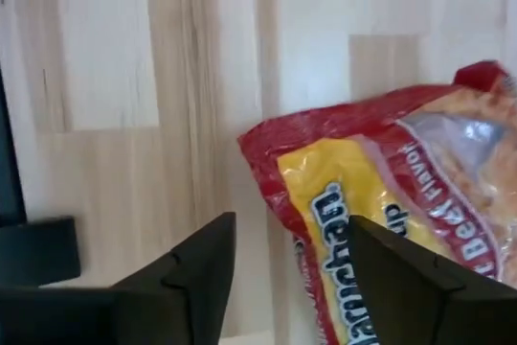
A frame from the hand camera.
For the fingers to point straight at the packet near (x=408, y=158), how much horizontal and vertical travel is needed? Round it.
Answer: Right: 4 cm, up: 2 cm.
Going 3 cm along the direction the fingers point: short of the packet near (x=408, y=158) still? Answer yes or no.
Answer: No.
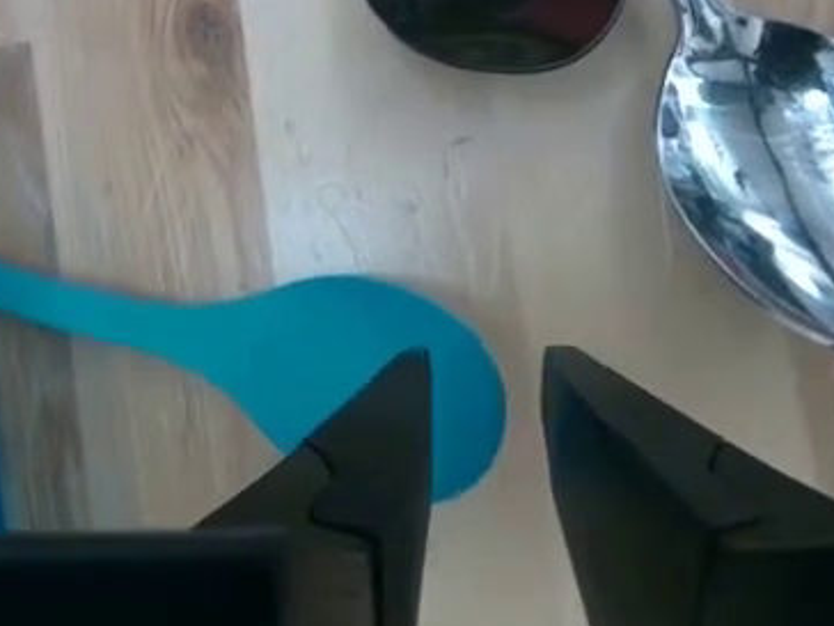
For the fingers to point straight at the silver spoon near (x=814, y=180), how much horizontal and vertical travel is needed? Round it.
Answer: Right: 4 cm, up: 3 cm.
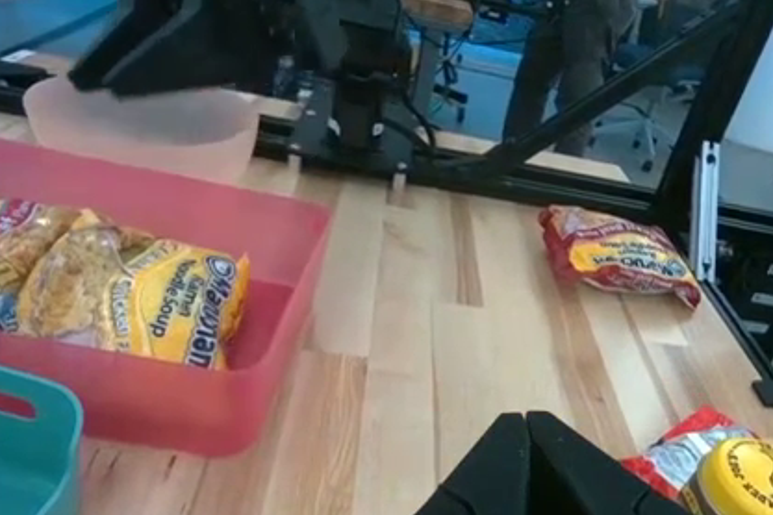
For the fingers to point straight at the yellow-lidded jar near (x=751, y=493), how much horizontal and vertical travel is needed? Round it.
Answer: Right: 9 cm, down: 8 cm.
